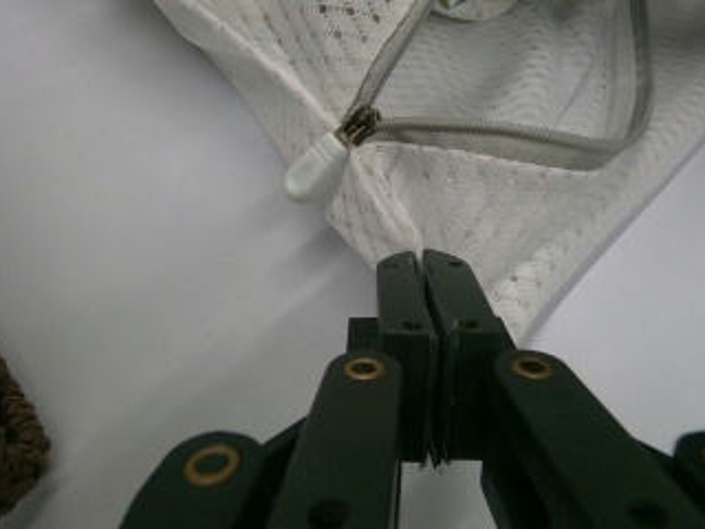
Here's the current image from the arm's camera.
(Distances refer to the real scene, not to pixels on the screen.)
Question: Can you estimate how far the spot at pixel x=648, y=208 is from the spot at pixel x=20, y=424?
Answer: roughly 19.0 cm

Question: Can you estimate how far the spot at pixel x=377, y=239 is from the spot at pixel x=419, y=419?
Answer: roughly 4.6 cm

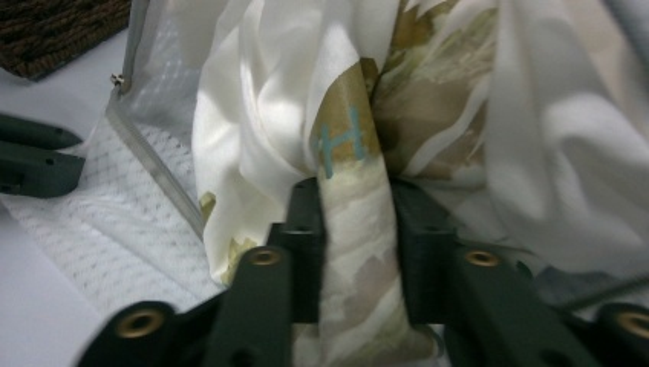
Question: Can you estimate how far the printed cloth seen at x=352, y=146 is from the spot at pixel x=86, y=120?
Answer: roughly 16.3 cm

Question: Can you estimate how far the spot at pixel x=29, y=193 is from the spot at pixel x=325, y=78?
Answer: roughly 14.1 cm

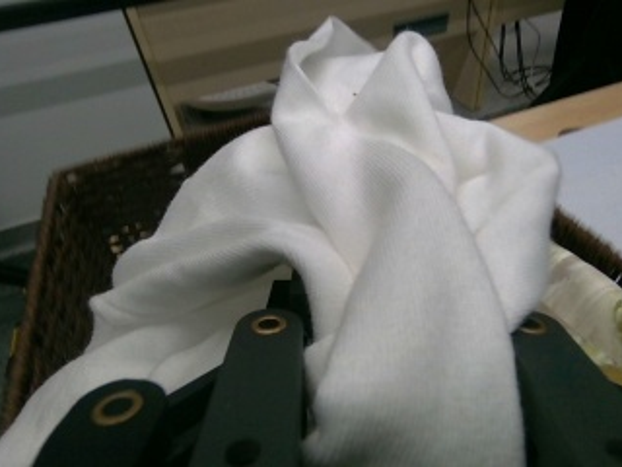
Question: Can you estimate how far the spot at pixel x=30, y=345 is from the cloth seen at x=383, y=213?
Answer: roughly 17.7 cm

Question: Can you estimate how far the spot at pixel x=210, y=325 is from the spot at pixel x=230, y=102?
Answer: roughly 174.2 cm

